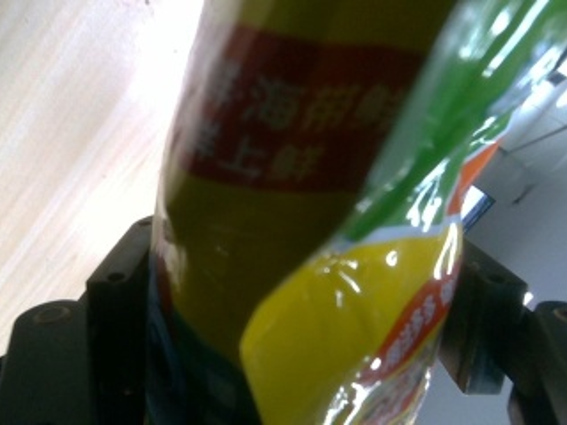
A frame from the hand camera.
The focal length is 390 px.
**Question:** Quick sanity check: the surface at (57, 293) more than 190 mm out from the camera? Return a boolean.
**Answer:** True

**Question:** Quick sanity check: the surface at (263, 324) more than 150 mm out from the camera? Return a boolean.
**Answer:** False

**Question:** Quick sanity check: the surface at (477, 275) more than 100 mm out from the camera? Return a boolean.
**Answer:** False

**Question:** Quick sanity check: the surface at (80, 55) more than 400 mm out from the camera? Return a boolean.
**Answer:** False

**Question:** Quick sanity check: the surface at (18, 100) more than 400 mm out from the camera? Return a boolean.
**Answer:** False

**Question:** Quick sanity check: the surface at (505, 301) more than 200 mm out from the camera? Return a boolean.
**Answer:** False

